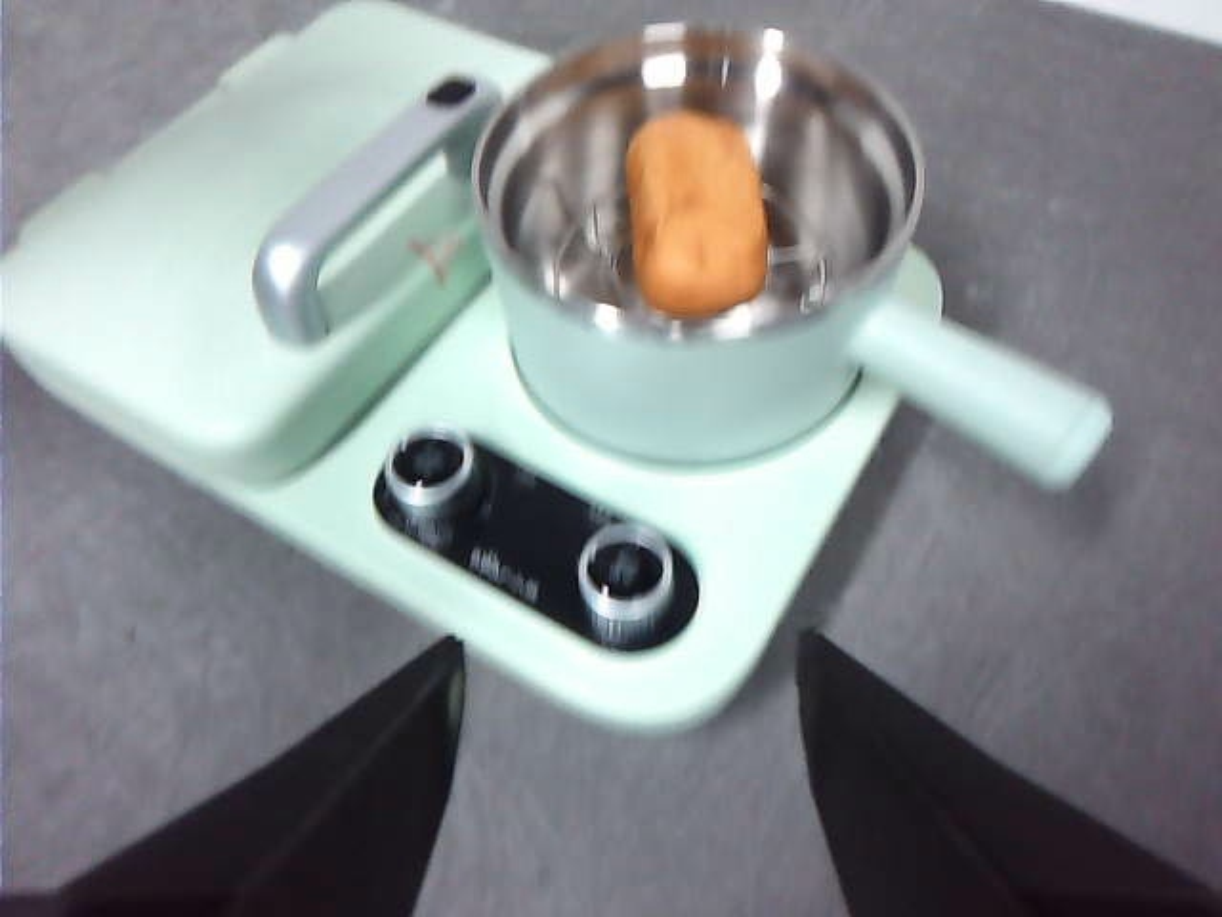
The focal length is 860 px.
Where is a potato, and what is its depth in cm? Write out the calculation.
Pixel: (697, 209)
Edge pixels: (628, 219), (763, 207)
Apparent size = sqrt((763 - 628)**2 + (219 - 207)**2) = 136 px
True size ~ 4.9 cm
Distance = focal length * true size / apparent size = 860 * 4.9 / 136 = 31.0 cm
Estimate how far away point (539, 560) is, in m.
0.316
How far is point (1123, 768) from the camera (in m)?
0.325
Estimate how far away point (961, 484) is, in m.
0.394
